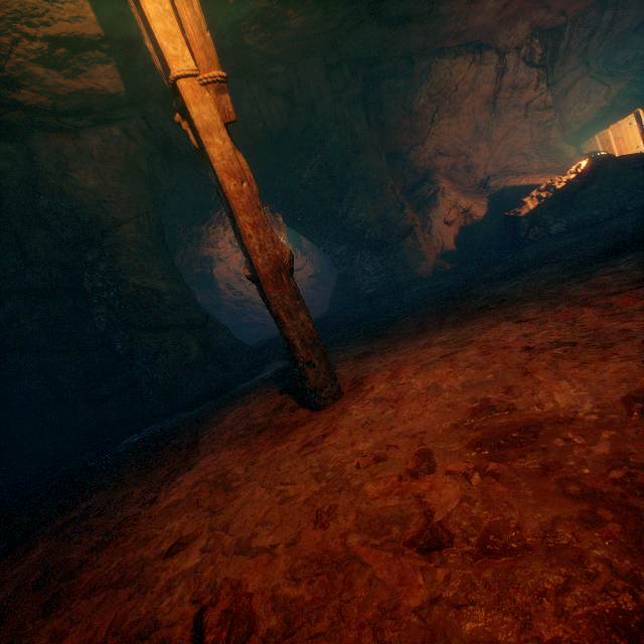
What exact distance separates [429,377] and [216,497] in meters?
1.61

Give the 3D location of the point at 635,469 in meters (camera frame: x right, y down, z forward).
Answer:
(1.01, 0.48, 1.04)

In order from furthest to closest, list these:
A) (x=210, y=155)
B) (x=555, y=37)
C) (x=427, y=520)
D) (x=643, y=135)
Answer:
(x=555, y=37) > (x=643, y=135) > (x=210, y=155) > (x=427, y=520)

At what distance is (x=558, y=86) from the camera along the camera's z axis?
382 inches

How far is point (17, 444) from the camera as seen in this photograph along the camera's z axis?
527 centimetres

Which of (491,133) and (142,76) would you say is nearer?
(142,76)

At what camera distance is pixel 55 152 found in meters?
5.11

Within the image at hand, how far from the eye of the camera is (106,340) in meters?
6.25

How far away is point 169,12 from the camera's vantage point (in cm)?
249

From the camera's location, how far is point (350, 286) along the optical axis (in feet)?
35.7

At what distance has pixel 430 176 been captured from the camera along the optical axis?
9445mm

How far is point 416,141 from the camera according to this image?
9.44 metres

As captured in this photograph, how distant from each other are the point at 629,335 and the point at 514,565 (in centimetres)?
161

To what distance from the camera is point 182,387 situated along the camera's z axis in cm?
588

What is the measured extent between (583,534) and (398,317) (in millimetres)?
4861

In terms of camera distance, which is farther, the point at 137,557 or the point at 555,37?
the point at 555,37

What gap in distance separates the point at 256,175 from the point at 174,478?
908cm

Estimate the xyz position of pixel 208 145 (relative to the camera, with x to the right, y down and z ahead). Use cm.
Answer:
(-89, -139, 254)

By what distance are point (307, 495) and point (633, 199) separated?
8559mm

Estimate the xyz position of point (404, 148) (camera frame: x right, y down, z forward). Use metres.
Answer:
(2.40, -5.08, 9.43)

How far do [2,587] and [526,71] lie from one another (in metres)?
13.7

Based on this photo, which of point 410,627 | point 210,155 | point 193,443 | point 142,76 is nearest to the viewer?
point 410,627

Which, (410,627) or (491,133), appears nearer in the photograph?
(410,627)
